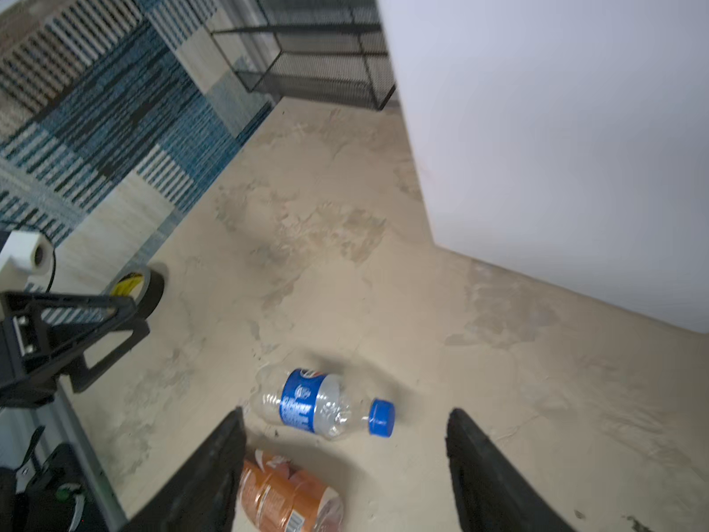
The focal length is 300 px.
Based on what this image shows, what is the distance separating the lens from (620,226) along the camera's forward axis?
0.712 ft

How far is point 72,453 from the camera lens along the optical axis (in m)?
0.425

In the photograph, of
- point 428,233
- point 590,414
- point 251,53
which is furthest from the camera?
point 251,53

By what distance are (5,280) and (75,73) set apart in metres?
0.414

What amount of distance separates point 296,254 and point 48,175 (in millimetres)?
438

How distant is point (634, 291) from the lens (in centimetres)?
26.7

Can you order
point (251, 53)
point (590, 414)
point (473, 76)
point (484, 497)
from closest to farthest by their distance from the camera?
point (484, 497) → point (473, 76) → point (590, 414) → point (251, 53)

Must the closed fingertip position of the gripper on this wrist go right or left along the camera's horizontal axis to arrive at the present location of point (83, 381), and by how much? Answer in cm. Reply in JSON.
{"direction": "left", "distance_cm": 25.4}

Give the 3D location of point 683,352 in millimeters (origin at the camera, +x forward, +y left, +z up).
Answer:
(276, -292, -71)

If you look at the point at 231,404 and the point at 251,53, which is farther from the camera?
the point at 251,53

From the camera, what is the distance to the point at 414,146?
0.269 meters

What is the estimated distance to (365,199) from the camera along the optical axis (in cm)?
47.7

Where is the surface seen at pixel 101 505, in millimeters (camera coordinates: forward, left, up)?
(381, 329, -290)

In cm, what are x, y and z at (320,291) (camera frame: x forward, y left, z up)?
(42.3, 4.9, -3.4)

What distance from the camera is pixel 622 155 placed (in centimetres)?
17.7

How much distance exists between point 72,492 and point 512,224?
0.611 meters

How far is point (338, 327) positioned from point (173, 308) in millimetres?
308

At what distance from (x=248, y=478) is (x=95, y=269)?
21.10 inches

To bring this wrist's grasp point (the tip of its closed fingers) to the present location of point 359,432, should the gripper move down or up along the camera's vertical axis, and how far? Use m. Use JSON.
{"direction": "down", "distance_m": 0.118}

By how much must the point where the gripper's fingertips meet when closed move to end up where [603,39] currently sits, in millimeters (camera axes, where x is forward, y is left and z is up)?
(45, -118, 147)

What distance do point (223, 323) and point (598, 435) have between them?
1.495 feet

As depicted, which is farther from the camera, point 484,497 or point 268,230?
point 268,230

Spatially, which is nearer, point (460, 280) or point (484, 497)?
point (484, 497)

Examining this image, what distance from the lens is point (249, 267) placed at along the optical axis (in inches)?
19.22

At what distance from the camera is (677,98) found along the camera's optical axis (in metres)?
0.143

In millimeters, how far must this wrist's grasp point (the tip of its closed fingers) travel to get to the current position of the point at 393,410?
220

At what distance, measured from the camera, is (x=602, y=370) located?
0.943ft
